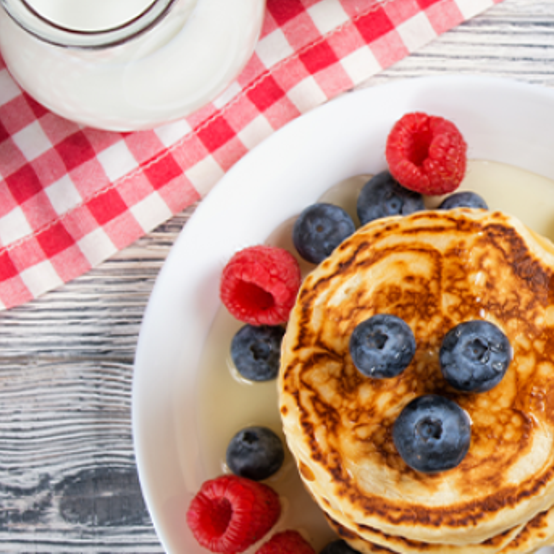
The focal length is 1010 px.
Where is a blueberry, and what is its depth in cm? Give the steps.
Location: (432, 433)
Endpoints: (393, 432), (470, 435)
Size in pixels = √((470 − 393)² + (435 − 432)²) = 77 px
Real size ≈ 1.6 cm
Depth = focal length × real size / size in pixels = 1010 × 1.6 / 77 = 21.0 cm
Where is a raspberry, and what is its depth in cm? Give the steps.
Location: (427, 154)
Endpoints: (398, 121), (456, 188)
Size in pixels = √((456 − 398)² + (188 − 121)²) = 89 px
Real size ≈ 2.2 cm
Depth = focal length × real size / size in pixels = 1010 × 2.2 / 89 = 25.0 cm
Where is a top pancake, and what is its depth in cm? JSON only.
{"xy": [432, 304], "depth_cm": 23.2}
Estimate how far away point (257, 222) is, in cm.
26.3
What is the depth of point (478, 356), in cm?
21.3
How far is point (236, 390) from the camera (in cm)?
26.4
